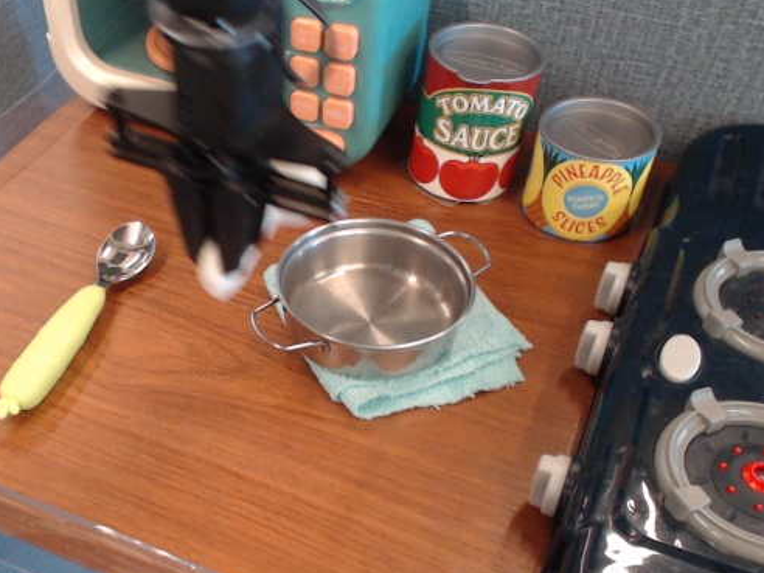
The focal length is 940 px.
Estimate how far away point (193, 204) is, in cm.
37.9
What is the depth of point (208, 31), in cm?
31.9
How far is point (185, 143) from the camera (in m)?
0.372
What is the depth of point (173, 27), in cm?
32.1
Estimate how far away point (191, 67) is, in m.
0.336
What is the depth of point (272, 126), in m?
0.360
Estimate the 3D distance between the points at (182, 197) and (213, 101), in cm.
4.9
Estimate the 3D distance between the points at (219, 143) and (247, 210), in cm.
2.9
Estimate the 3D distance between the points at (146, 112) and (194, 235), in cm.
5.3
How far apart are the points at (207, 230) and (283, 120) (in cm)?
6.0
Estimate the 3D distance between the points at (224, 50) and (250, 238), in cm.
8.1
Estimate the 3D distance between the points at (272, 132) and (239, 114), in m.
0.018
